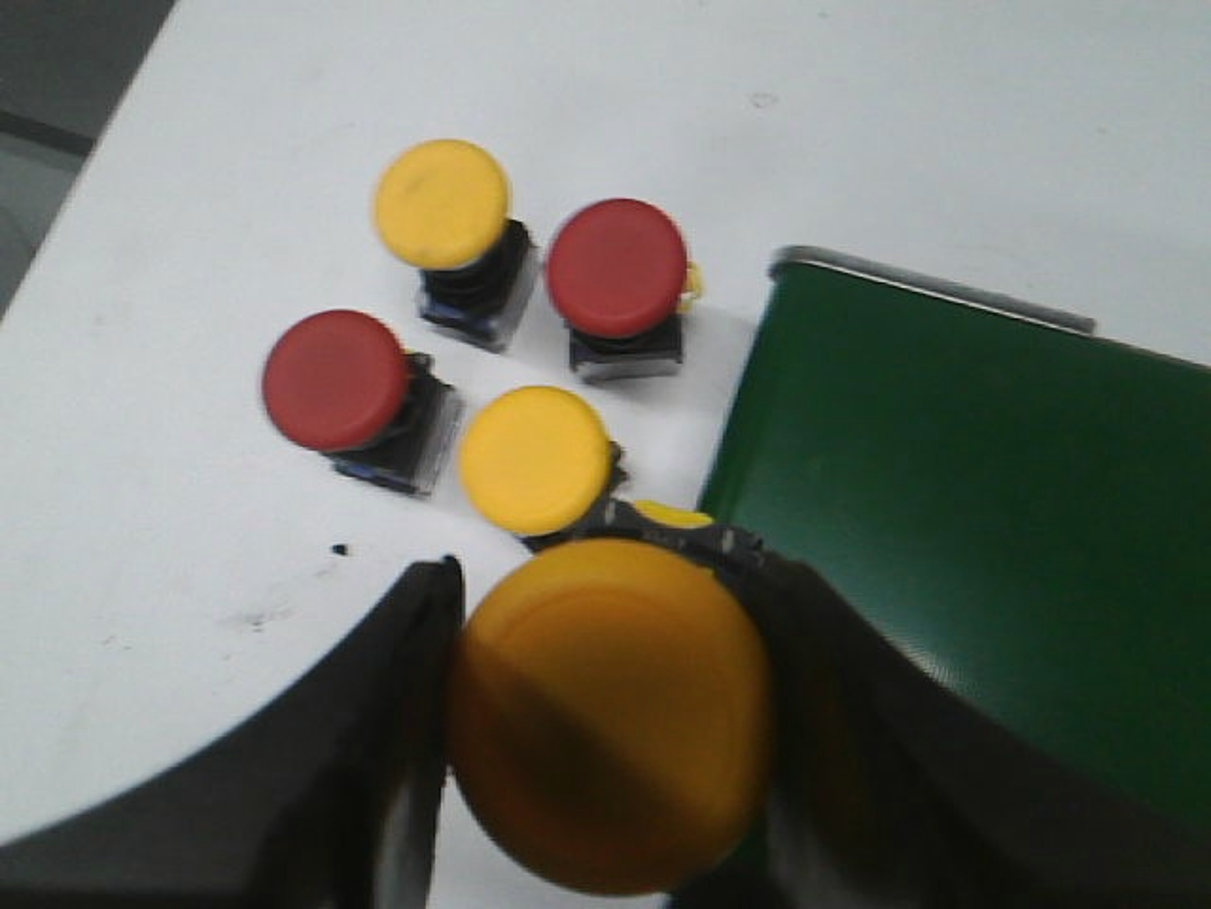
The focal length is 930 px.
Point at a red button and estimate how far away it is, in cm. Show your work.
Pixel: (333, 383)
Edge pixels: (263, 380), (409, 380)
Apparent span = 409 − 263 = 146 px
Physical span ≈ 3.8 cm
Distance = focal length × physical span / apparent span = 930 × 3.8 / 146 = 24.2 cm
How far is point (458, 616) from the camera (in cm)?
12.3
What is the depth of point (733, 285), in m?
0.32
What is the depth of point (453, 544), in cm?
30.5
